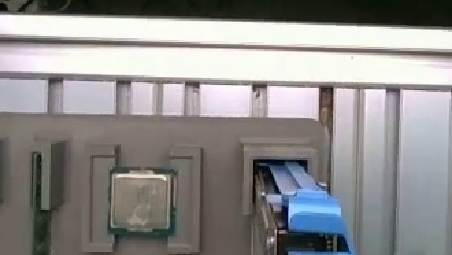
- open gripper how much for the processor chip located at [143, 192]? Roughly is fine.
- 3 centimeters.
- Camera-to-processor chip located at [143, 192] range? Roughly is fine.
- 30 centimeters.
